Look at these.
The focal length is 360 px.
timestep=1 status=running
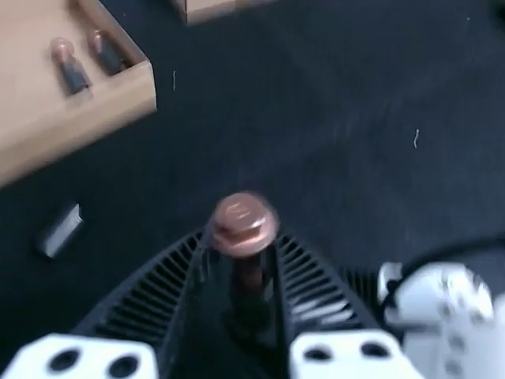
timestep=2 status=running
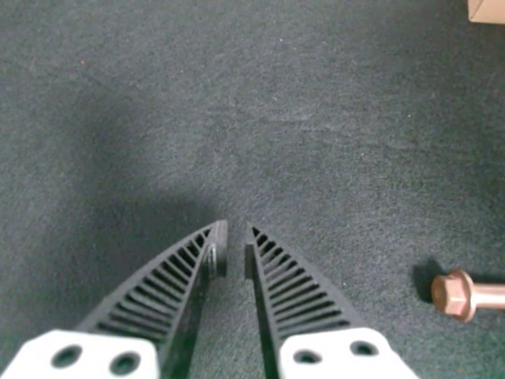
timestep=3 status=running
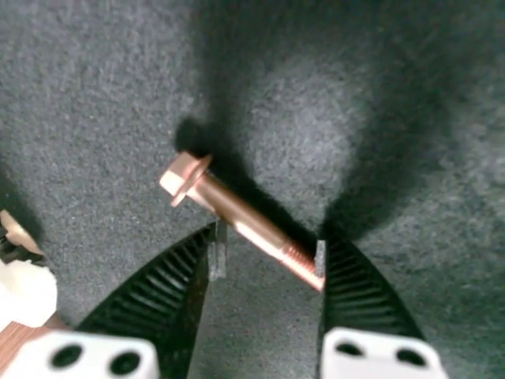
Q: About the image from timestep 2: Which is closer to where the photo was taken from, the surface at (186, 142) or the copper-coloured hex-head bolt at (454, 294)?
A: The copper-coloured hex-head bolt at (454, 294).
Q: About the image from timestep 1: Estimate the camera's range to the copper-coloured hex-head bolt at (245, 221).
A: 110 mm.
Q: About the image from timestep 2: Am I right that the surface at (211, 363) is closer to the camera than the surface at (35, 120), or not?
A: Yes.
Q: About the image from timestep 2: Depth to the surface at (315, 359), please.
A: 73 mm.
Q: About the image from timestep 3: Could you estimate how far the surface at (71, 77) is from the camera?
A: 120 mm.
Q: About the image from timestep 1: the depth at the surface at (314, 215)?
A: 283 mm.
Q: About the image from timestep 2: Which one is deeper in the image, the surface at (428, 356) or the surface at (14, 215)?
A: The surface at (14, 215).
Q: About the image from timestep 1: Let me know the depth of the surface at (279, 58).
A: 352 mm.
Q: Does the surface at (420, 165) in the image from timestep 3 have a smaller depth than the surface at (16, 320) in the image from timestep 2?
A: Yes.
